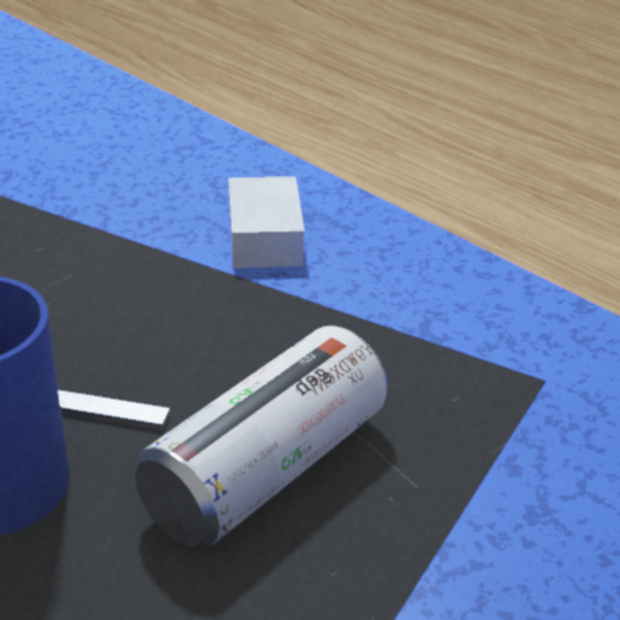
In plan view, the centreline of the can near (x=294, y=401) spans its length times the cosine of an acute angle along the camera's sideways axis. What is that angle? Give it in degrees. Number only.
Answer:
51
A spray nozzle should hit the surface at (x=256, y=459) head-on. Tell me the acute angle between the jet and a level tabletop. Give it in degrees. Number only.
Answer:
36
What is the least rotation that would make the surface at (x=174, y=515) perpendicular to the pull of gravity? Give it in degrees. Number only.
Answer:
90
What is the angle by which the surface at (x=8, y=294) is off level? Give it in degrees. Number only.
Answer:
90
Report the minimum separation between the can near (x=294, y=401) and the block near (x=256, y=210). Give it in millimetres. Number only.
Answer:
126
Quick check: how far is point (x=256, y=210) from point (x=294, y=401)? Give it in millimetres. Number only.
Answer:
224
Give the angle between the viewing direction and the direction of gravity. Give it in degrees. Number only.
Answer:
55
